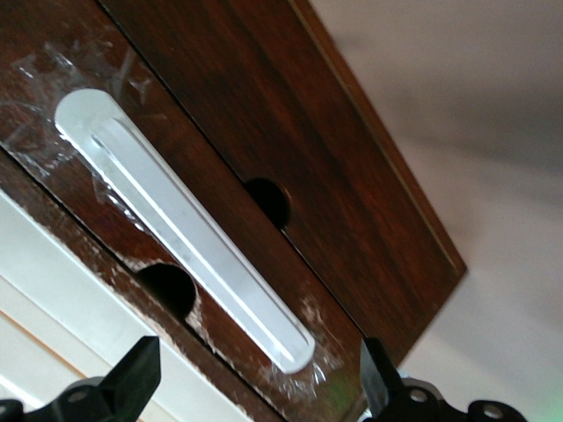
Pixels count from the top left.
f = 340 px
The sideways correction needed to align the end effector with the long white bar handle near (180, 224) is 4.7 cm to the left.
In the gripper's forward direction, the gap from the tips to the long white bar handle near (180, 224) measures 4.1 cm.
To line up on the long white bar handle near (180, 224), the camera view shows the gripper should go up.
